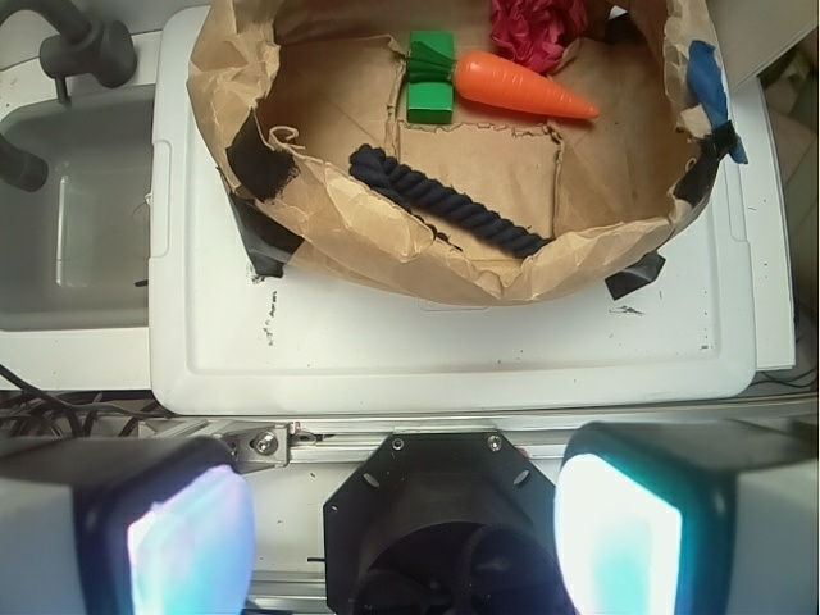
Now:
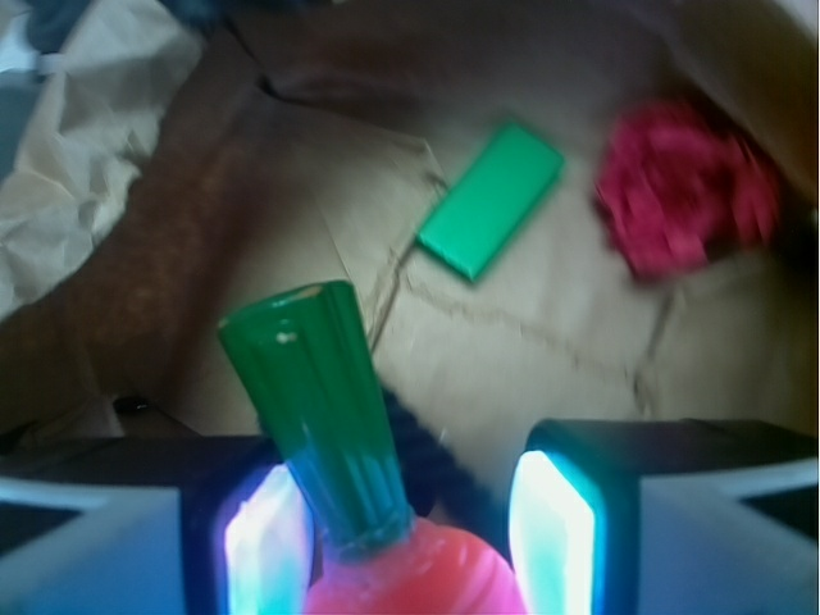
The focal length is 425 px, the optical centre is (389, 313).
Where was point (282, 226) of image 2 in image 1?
[313, 119]
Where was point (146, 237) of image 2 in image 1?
hidden
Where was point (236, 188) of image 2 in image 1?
[274, 107]
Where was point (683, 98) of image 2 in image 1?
out of view
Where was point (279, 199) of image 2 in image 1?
[305, 104]
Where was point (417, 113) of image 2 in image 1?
[371, 28]
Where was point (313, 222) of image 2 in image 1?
[331, 110]
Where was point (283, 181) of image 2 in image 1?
[303, 92]
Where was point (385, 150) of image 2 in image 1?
[360, 54]
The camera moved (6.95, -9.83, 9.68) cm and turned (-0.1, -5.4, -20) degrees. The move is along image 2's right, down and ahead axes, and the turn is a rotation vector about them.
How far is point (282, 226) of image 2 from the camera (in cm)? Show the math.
In image 1: (313, 119)
Lens distortion: small
Corrected for the turn = (313, 119) rotated by (0.1, 5.4, 20) degrees = (423, 112)
Parallax in x = 423 - 282 = 141 px
Pixels from centre = 423 - 389 = 34 px
Depth = (focal length * move right - pixels from centre * move ahead) / parallax = (425 * 6.95 - 34 * 9.68) / 141 = (2953.75 - 329.12) / 141 = 2624.63 / 141 = 18.6 cm
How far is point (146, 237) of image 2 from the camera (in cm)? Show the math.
In image 1: hidden, so can't triangulate
Depth by eye ≈ 17.5 cm
